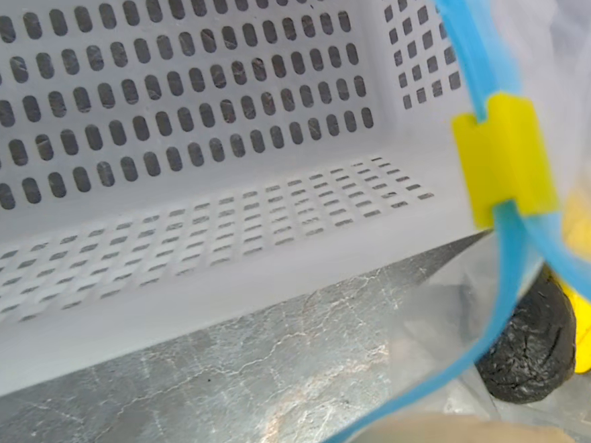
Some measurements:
Query: What's farther from the viewpoint: the spot at (347, 132) or the white perforated basket at (59, 276)?
Result: The spot at (347, 132)
